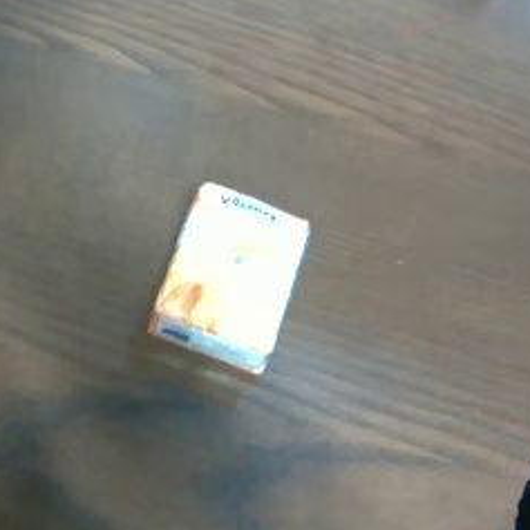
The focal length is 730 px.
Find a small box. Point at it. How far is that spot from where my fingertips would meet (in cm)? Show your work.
Where the fingertips would meet: at (164, 496), depth ~ 9.5 cm
Small box: at (222, 300), depth ~ 30.4 cm
Forward = object depth - fingertip depth = 30.4 - 9.5 = 20.9 cm
Right of the fingertips ~ 2.2 cm
Down from the fingertips ~ -0.8 cm
Total distance = sqrt(forward**2 + right**2 + down**2) = sqrt(20.9**2 + 2.2**2 + (-0.8)**2) = 21.0 cm
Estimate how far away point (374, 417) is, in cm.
31.5
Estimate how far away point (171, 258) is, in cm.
33.7
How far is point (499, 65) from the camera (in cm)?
45.6
